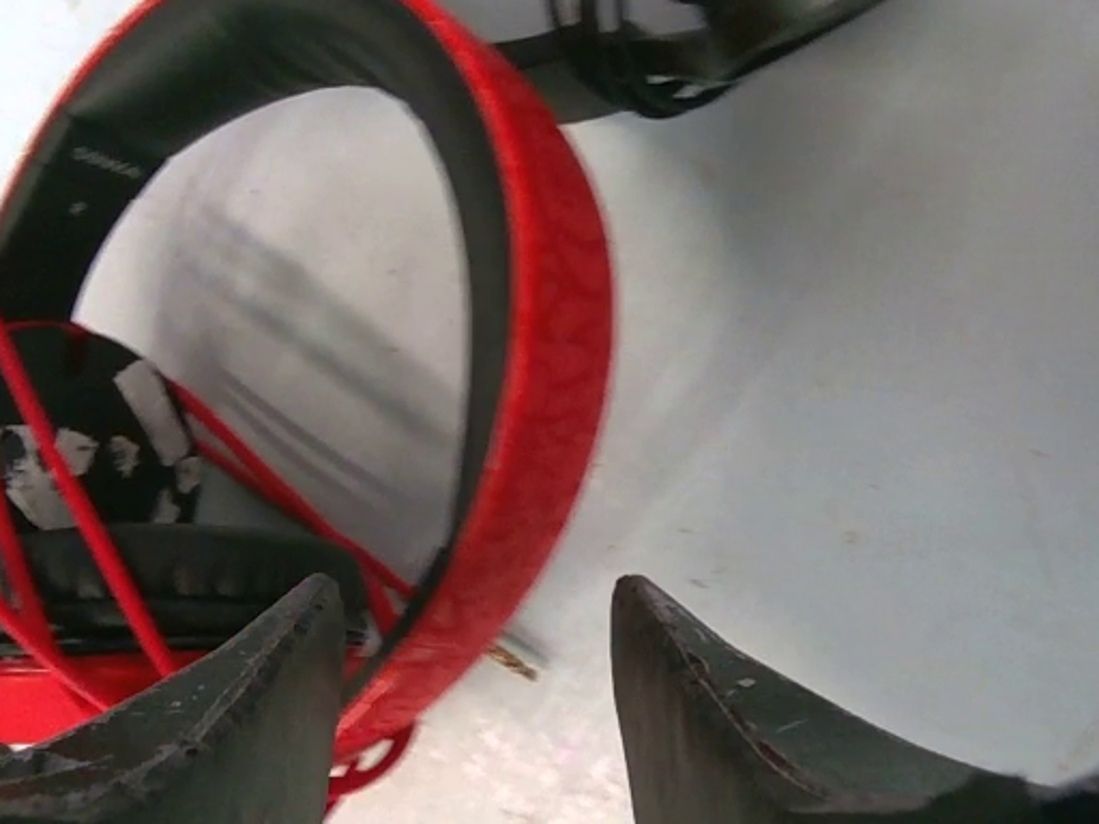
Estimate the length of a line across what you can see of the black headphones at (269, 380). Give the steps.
Actual span ≈ 13.9 cm
Endpoints: (49, 709), (490, 50)
Span in the image = √((490 − 49)² + (709 − 50)²) = 793 px
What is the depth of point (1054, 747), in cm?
17.2
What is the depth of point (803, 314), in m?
0.194
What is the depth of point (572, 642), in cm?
21.3
